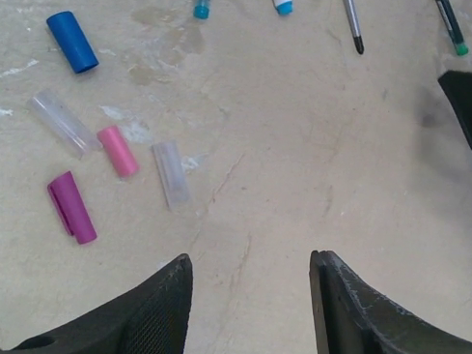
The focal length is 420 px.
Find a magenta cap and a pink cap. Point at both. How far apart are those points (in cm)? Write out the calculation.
Magenta cap: at (62, 189), depth ≈ 23.0 cm
Pink cap: at (110, 136), depth ≈ 24.3 cm
Offset in the image plane ≈ 3.7 cm
Depth offset = 24.3 − 23.0 = 1.3 cm
Straight-line distance = √(offset in the image plane² + depth offset²) = √(3.7² + 1.3²) = 3.9 cm
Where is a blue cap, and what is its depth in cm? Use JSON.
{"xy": [62, 24], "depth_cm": 22.4}
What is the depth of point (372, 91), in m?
0.358
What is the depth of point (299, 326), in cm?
32.7
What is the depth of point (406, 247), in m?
0.386
